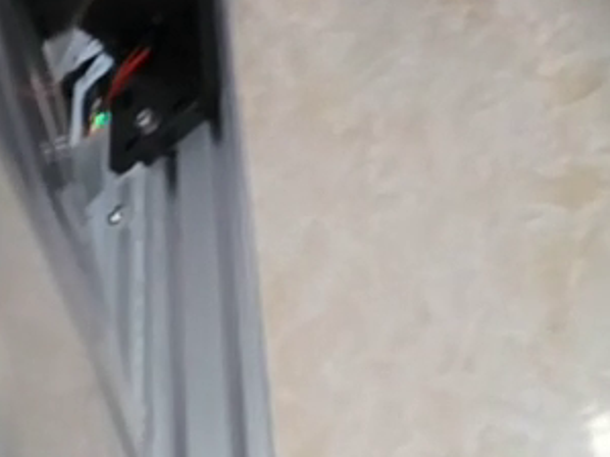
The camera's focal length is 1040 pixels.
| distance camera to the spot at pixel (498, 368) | 29.2cm |
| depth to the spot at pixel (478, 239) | 31.8cm |
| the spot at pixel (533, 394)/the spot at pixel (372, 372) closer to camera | the spot at pixel (533, 394) |
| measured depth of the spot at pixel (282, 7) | 46.1cm |
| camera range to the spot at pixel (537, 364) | 28.3cm |
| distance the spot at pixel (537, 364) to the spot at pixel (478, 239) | 5.0cm |
